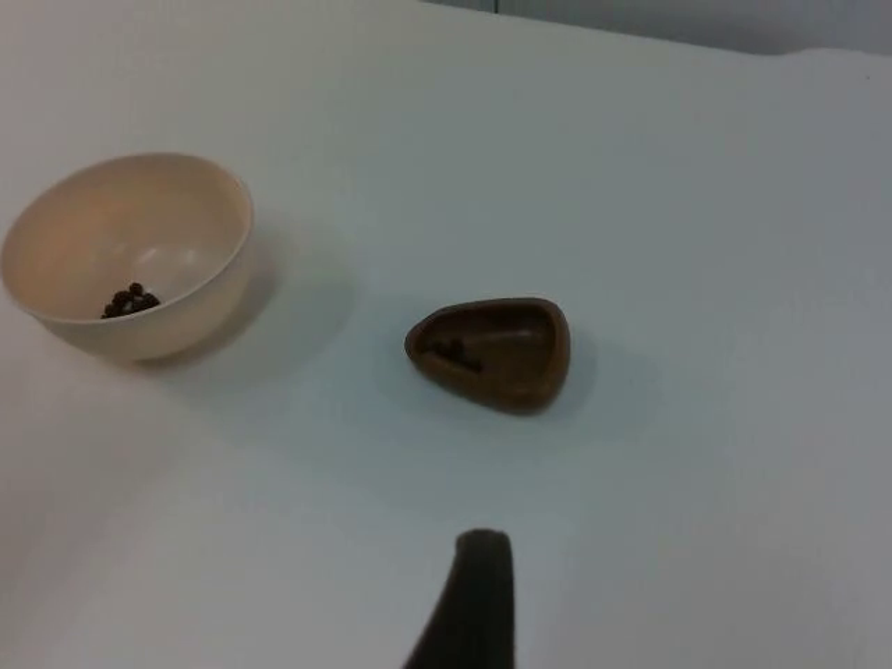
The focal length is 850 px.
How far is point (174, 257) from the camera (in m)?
0.567
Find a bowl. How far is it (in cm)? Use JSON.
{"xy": [138, 209], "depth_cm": 55.8}
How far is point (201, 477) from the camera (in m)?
0.463
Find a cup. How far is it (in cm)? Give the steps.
Pixel: (495, 353)
Endpoints: (409, 356), (569, 356)
Apparent size = 569 - 409 = 160 px
Actual size ~ 9.1 cm
Distance = focal length * actual size / apparent size = 850 * 9.1 / 160 = 48.3 cm
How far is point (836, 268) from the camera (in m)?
0.532
